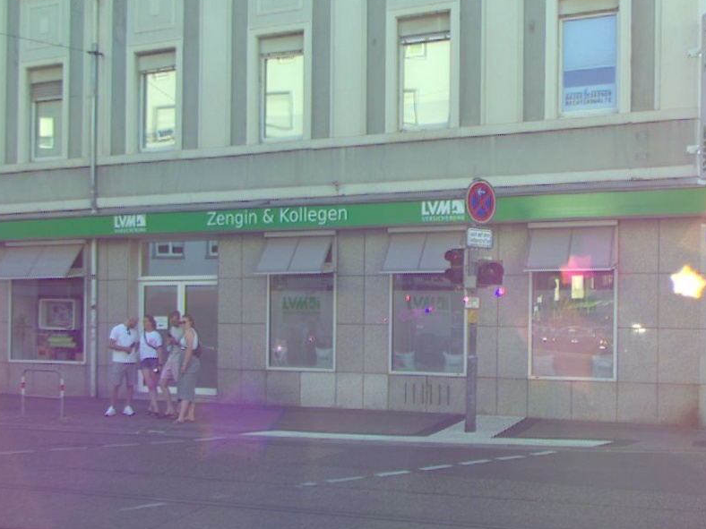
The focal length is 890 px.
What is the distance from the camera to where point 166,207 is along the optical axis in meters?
18.2

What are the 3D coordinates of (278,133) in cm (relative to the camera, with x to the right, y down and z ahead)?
(-148, -246, 1767)

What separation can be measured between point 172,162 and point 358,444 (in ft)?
28.1

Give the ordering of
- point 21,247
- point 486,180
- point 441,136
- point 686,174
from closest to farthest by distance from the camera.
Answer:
point 486,180, point 686,174, point 441,136, point 21,247

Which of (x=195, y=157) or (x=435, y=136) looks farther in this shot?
(x=195, y=157)

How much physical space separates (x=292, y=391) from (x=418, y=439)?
4.85 metres

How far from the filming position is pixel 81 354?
19034 mm

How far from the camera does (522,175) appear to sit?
15.5 meters

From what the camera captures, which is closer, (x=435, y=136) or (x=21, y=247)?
(x=435, y=136)

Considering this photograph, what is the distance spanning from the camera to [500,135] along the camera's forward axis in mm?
15652

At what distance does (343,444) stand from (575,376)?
16.2 ft

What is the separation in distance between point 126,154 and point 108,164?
0.51 metres

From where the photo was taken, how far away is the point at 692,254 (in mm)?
14314

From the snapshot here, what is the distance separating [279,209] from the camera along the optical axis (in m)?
16.7

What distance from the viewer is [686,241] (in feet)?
47.1

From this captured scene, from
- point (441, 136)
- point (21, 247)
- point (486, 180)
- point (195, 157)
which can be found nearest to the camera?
point (486, 180)

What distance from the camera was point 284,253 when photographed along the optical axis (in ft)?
54.6

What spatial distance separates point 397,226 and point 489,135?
2.21m

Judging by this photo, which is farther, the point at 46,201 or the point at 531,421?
the point at 46,201

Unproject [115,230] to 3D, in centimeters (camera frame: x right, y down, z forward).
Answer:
(-486, -66, 1815)

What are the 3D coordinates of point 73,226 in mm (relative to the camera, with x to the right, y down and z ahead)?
(-5855, -768, 18564)

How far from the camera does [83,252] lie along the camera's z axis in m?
18.8

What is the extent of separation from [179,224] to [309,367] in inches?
149
